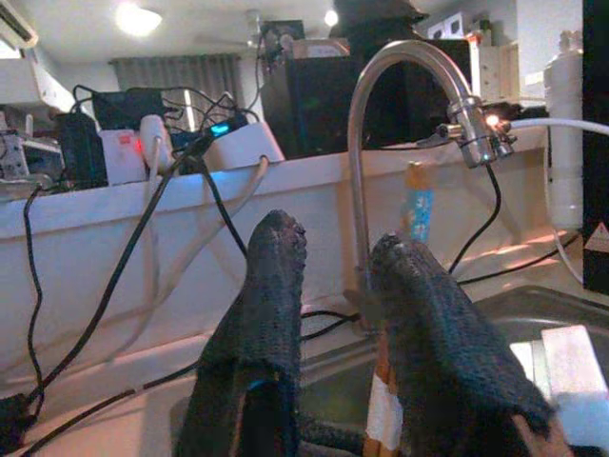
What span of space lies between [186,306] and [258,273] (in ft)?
1.364

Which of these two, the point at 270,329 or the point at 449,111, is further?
the point at 449,111

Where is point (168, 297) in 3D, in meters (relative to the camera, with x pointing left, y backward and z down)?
(0.161, -0.455, 0.074)

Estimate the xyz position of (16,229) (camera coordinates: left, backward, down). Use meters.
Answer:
(0.286, -0.381, -0.005)

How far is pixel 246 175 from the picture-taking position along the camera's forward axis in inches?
17.52

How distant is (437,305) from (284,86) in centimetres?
55.2

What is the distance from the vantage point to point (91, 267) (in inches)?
16.17

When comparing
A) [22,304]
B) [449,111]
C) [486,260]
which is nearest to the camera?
[449,111]

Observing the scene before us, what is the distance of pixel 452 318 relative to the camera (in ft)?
0.218

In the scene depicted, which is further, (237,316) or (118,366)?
(118,366)

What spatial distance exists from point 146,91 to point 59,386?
0.346 metres

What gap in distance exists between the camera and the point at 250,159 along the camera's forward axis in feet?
1.437

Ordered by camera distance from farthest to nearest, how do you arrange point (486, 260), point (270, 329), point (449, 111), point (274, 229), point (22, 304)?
1. point (486, 260)
2. point (22, 304)
3. point (449, 111)
4. point (274, 229)
5. point (270, 329)

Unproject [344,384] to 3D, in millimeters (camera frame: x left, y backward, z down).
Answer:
(-45, -447, 172)

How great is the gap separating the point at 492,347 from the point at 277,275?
1.63 inches

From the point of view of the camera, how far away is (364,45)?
0.597 m

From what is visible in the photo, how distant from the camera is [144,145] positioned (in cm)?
43.5

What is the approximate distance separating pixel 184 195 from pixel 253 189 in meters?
0.077

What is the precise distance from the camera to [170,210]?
43.1 centimetres

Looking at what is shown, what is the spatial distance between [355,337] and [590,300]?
32.3 cm

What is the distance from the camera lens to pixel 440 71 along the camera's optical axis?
1.073 ft

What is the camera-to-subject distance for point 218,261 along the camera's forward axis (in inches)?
18.35

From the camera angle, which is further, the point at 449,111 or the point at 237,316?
the point at 449,111
